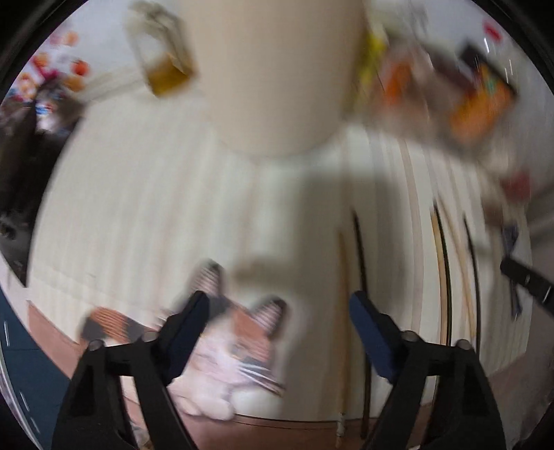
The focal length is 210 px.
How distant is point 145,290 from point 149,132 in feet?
0.69

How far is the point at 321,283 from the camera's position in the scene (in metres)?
0.18

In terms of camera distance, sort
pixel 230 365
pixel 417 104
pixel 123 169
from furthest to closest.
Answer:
1. pixel 123 169
2. pixel 417 104
3. pixel 230 365

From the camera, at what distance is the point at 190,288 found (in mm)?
178

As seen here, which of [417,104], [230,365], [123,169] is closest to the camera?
[230,365]

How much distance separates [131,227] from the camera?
0.20m

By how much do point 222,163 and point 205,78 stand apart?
3.76 inches

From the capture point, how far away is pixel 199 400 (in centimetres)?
14.9

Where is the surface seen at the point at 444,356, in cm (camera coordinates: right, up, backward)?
(6.3, -4.6, -5.4)

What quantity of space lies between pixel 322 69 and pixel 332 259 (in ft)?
0.50

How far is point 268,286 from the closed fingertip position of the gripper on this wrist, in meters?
0.05

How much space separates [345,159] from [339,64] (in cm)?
11.2

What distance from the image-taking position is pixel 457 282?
17.4 cm

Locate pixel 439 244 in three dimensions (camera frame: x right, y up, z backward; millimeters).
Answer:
(173, -9, -185)

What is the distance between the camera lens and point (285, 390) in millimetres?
153

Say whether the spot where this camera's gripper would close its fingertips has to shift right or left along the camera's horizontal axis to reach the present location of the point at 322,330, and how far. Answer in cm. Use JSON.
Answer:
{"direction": "right", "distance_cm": 3.7}

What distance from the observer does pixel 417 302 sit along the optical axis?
17.1cm

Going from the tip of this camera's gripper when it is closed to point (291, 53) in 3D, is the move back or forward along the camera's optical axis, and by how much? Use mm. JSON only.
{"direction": "back", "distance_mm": 36}

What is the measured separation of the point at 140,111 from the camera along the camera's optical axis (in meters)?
0.24

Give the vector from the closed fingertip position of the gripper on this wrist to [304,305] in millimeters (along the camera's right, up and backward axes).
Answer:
(21, -24, -43)

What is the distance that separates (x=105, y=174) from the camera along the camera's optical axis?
0.22 m

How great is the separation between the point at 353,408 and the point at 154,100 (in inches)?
19.07

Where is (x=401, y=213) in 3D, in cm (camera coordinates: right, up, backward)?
(12.5, 2.4, -19.5)

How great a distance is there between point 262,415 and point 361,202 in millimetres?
228

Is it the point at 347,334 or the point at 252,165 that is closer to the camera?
the point at 347,334

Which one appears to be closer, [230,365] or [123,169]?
[230,365]

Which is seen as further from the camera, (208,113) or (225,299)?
(208,113)
